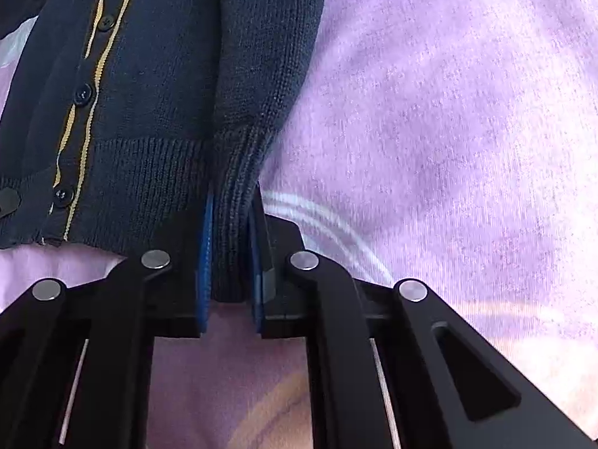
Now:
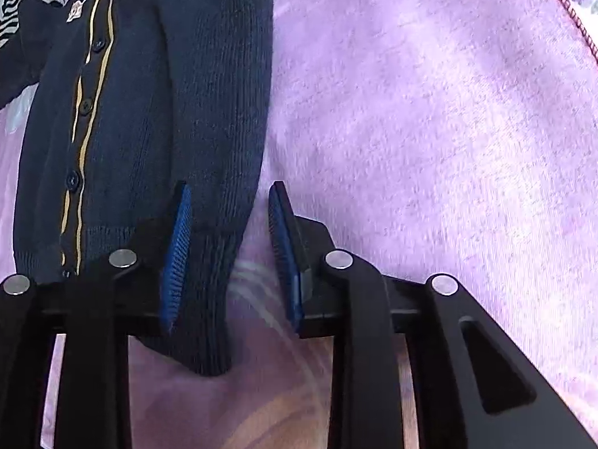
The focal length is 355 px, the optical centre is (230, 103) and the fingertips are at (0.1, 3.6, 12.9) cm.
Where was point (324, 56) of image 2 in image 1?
out of view
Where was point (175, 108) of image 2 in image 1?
[223, 15]
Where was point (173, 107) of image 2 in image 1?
[220, 15]
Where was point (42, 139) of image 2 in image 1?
[42, 68]
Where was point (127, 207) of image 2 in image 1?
[153, 119]
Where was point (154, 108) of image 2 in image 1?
[192, 27]
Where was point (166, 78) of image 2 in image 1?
out of view
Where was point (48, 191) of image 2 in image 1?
[44, 119]
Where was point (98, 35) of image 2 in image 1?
out of view
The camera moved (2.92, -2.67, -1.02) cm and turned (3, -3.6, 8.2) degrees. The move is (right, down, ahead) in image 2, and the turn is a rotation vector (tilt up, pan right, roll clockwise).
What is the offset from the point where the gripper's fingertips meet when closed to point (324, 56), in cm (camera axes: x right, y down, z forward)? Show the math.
Same point in image 1: out of view, so can't triangulate
Depth by eye ≈ 13.1 cm
Right of the camera = (x − centre x) × depth ÷ focal length = (324 − 230) × 13.1 ÷ 355 = 3.5 cm
Down from the camera = (y − centre y) × depth ÷ focal length = (56 − 103) × 13.1 ÷ 355 = -1.7 cm
Offset = (right, down, depth) − fingertips = (3.5, -1.7, 13.1) − (0.1, 3.6, 12.9) = (3.4, -5.3, 0.2) cm
Between the fingers? no
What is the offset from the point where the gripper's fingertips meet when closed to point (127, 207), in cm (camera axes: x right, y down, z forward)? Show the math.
Same point in image 1: (153, 119)
Lens distortion: too large to triangulate
Depth by eye ≈ 17.1 cm
Right of the camera ≈ -5.3 cm
Down from the camera ≈ 5.3 cm
Offset = (right, down, depth) − fingertips = (-5.3, 5.3, 17.1) − (0.1, 3.6, 12.9) = (-5.4, 1.7, 4.2) cm
Between the fingers? no
